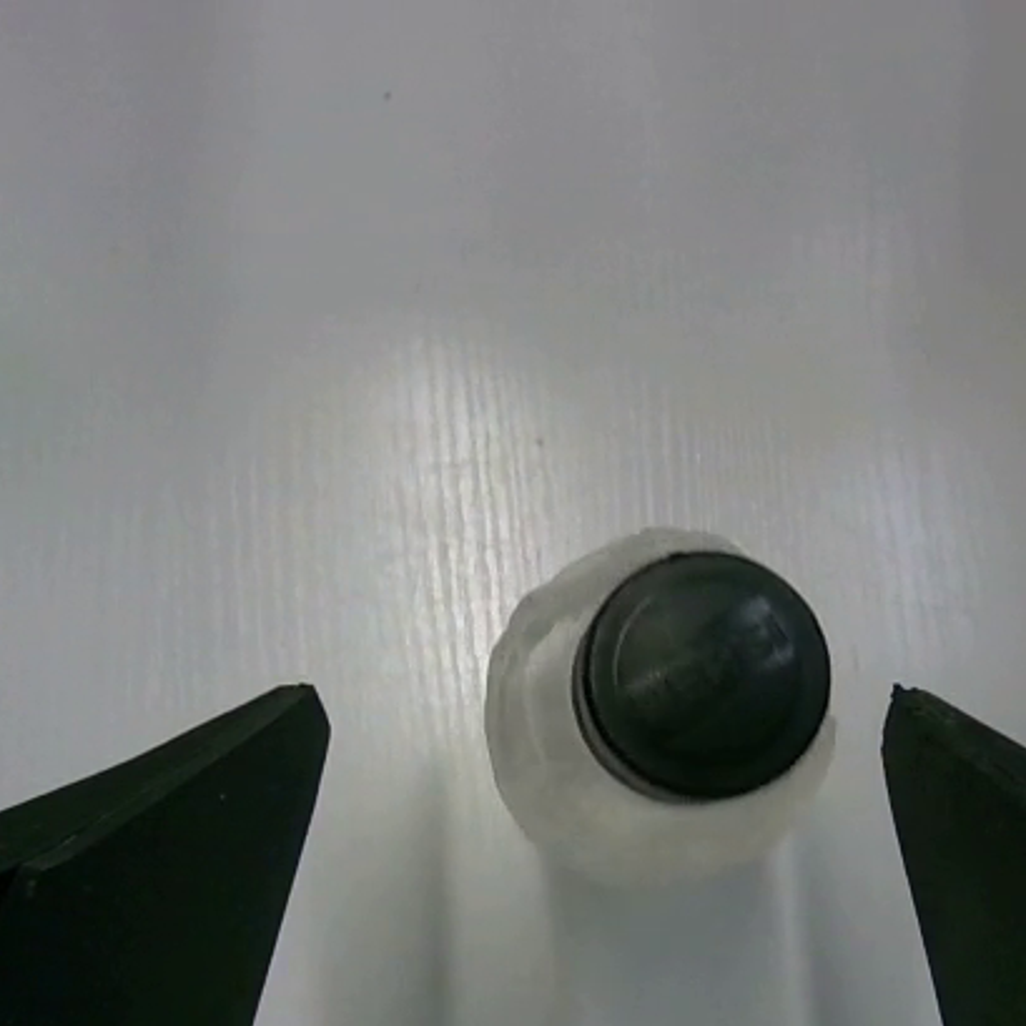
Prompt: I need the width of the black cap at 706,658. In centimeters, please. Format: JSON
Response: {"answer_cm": 3.0}

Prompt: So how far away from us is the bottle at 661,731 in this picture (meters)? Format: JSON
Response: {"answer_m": 0.111}

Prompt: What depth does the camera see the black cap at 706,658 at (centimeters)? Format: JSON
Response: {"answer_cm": 11.1}

